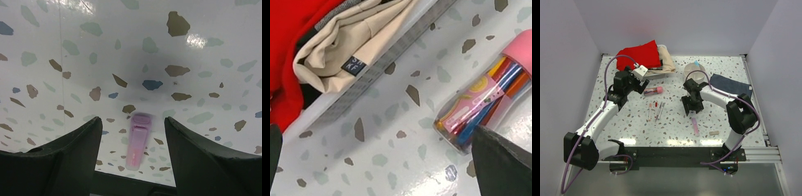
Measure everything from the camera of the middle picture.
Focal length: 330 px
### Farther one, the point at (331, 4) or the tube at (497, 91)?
tube at (497, 91)

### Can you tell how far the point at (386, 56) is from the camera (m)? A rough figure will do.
0.33

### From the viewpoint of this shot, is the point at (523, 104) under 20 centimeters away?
Nope

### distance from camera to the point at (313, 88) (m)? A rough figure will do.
0.28

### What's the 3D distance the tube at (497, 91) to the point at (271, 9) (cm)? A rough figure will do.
20

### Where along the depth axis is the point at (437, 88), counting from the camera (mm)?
353

